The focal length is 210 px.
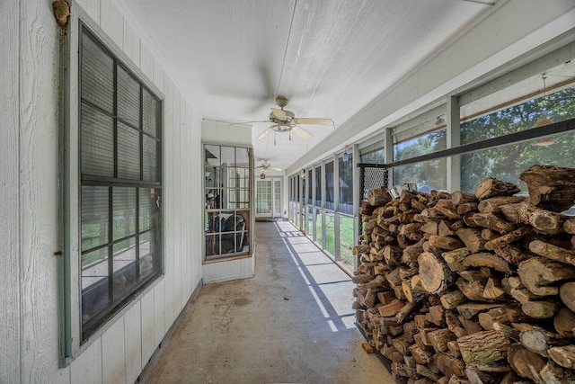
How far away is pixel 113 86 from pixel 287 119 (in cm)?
163

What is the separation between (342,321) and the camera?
2324 mm

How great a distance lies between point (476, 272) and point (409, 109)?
1614 mm

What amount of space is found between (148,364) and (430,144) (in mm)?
3182

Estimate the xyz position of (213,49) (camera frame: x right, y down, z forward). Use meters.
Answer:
(-0.59, -1.13, 1.64)

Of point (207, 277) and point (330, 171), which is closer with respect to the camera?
point (207, 277)

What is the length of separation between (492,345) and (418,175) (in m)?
1.66

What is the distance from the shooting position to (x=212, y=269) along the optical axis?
3.24m

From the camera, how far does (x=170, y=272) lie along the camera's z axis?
2049 millimetres

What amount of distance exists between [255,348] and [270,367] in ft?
0.85

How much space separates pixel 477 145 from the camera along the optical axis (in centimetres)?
117

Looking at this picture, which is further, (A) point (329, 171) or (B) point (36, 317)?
(A) point (329, 171)

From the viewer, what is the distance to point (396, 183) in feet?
8.58

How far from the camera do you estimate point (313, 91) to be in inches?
91.2

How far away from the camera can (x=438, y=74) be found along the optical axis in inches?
64.2

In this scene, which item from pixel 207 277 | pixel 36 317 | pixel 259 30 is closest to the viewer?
pixel 36 317

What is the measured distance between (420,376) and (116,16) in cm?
304

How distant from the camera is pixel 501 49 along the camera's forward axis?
121 centimetres

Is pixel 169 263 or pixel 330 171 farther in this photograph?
pixel 330 171

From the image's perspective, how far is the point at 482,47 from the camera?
1310mm

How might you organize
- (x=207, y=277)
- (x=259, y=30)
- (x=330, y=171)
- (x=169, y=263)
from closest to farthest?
(x=259, y=30), (x=169, y=263), (x=207, y=277), (x=330, y=171)

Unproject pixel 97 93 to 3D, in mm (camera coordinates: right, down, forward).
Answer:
(-1082, -563, 1174)

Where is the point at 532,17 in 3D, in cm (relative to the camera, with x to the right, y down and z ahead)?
(128, -91, 108)
